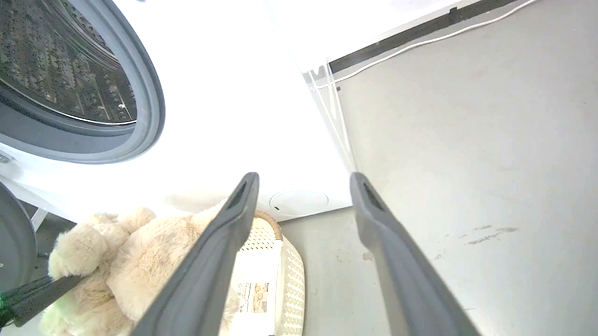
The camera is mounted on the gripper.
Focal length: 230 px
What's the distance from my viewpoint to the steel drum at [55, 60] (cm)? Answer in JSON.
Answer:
{"result_cm": 42.4}
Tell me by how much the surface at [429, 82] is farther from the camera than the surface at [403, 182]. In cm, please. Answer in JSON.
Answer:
{"result_cm": 12.0}
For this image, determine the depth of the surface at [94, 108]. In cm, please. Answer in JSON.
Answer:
{"result_cm": 44.7}
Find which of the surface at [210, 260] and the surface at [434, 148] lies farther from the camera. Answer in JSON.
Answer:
{"result": "surface at [434, 148]"}
